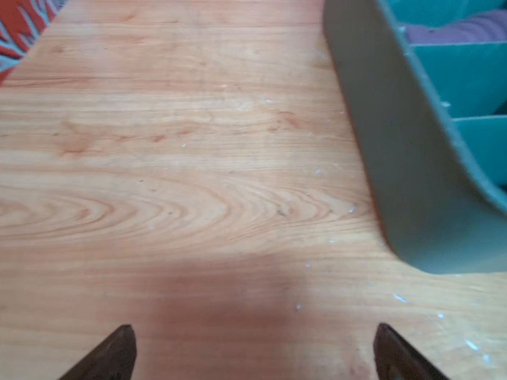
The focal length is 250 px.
planar gripper move to the green divided tray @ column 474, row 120: Right 11.1 centimetres and up 6.5 centimetres
forward gripper travel left to the green divided tray: 6.1 centimetres
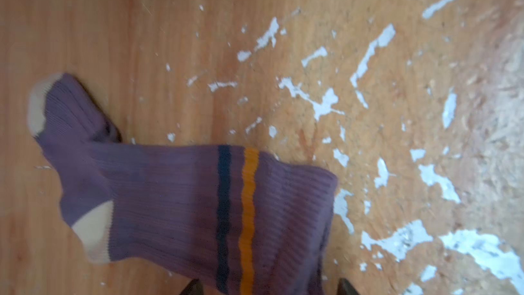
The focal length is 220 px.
forward gripper travel left to the sock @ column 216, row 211: 5.6 centimetres
